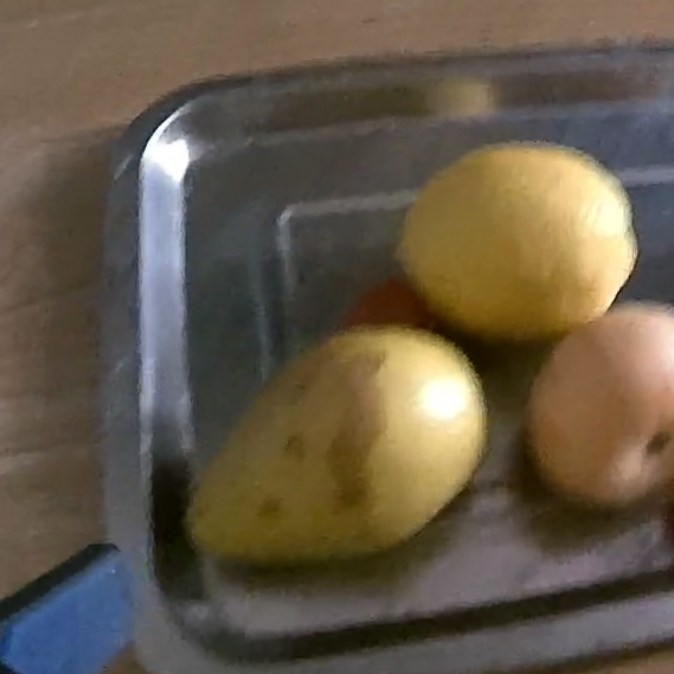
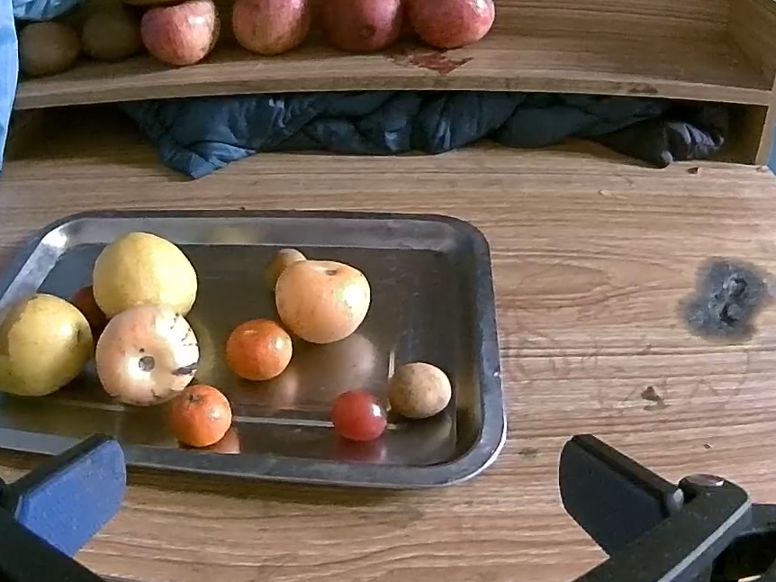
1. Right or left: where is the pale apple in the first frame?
Right.
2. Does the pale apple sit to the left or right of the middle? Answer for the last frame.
Left.
